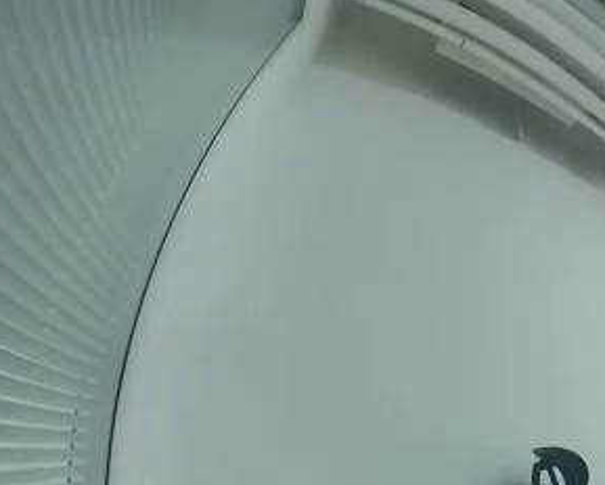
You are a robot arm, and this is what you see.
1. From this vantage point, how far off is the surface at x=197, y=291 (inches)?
Roughly 36.1 in
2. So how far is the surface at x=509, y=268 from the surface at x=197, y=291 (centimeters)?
Roughly 108.8 cm
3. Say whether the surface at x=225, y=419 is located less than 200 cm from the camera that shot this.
Yes
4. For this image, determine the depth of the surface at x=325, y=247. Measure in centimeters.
Roughly 102.5 cm
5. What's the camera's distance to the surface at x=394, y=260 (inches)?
Roughly 40.3 in
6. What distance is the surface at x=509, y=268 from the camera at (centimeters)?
Roughly 106.4 cm
